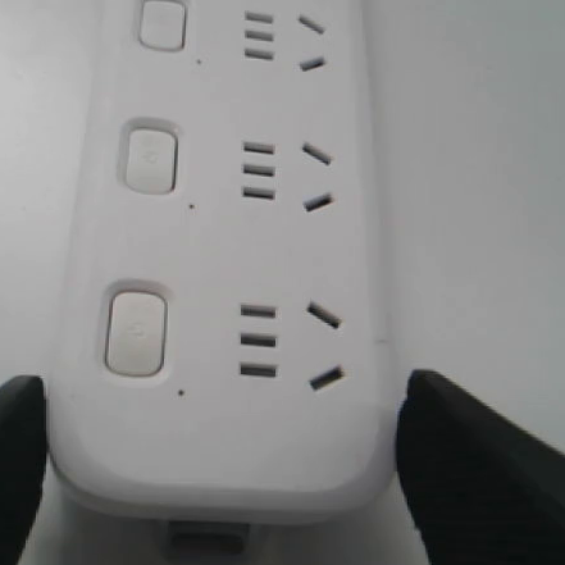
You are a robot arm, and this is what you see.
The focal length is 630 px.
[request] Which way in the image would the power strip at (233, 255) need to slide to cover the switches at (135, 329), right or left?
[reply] left
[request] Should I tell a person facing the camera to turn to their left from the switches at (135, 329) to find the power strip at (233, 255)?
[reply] yes
